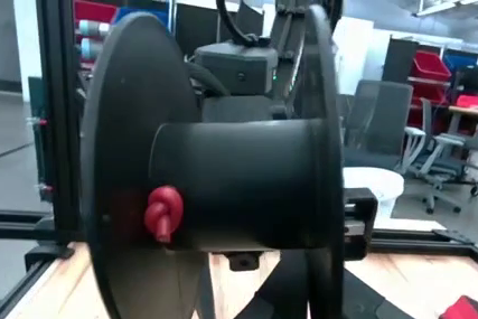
[request] whats the distance to the black reel located at (x=199, y=189) from the gripper fingers
In inches, please. Reply in plain English.
[reply] Right now, the black reel located at (x=199, y=189) is 1.6 inches from the gripper tips.
